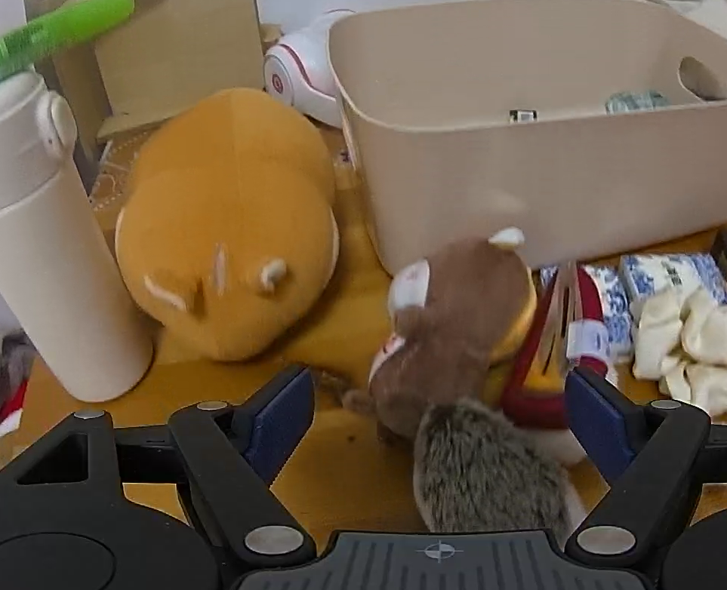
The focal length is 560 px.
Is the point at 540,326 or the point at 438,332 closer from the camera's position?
the point at 438,332

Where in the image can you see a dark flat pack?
(520, 115)

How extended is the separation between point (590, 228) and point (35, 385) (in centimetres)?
35.2

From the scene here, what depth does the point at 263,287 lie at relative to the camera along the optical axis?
24.5 cm

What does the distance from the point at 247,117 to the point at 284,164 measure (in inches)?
1.58

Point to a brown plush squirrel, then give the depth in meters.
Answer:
(461,323), 0.249 meters

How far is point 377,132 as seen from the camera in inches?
10.04

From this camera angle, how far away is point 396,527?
237 mm

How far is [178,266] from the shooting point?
25.1 cm

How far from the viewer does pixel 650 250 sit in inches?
13.53

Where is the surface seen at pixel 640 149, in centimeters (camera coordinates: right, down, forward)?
(14.6, -7.6, 26.5)

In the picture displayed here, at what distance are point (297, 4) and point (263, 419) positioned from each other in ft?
1.730

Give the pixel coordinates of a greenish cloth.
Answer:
(634, 102)

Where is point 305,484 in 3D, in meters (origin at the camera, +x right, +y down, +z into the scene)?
(-0.029, 0.090, 0.257)

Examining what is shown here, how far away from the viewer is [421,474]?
219 mm

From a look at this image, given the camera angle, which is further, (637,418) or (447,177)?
(447,177)

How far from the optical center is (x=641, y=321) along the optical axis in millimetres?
266

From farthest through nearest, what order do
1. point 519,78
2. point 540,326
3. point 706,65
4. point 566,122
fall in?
1. point 519,78
2. point 706,65
3. point 540,326
4. point 566,122

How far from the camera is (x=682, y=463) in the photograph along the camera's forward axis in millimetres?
74

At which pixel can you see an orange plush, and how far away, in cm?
(227, 219), 26.0 cm

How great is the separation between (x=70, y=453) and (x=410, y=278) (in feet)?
0.649

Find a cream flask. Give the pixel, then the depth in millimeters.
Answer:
[38,244], 223 millimeters

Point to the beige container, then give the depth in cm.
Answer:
(556, 124), 24.6 cm
